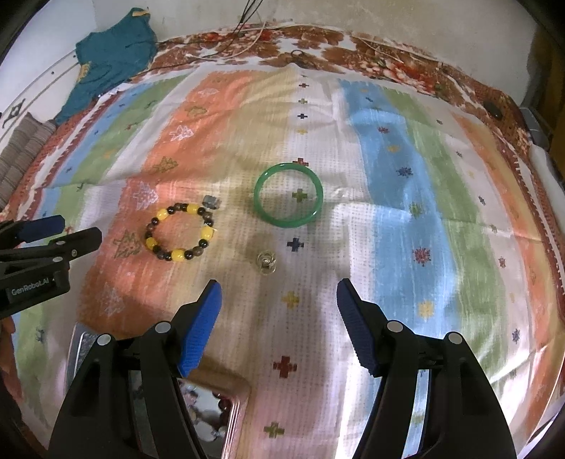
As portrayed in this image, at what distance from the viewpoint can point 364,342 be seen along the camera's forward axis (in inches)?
2.93

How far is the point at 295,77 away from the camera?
38.5cm

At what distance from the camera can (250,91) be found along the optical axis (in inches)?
14.39

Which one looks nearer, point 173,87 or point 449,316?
point 449,316

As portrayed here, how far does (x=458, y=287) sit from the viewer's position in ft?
0.616

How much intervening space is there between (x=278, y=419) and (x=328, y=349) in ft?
0.244

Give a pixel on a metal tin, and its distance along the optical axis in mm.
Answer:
(226, 412), 129 mm

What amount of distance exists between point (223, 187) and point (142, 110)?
33.3 cm

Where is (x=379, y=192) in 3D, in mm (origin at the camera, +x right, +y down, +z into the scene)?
(116, -44, 242)

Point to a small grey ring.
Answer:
(211, 202)

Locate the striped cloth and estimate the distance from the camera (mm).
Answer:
(408,212), 227 mm

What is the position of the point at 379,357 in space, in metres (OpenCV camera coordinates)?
(0.035, 0.046, 0.063)

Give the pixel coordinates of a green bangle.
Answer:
[288, 195]

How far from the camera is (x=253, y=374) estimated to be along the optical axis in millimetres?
153

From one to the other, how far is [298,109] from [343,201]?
204mm

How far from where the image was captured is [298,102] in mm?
344

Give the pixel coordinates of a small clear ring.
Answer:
[266, 262]

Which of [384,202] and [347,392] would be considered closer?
[347,392]

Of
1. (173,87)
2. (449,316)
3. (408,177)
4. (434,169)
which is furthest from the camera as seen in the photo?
(173,87)

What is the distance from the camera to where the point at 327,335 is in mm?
166

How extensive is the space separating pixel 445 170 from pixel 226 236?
0.353 meters

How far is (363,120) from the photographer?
12.88 inches
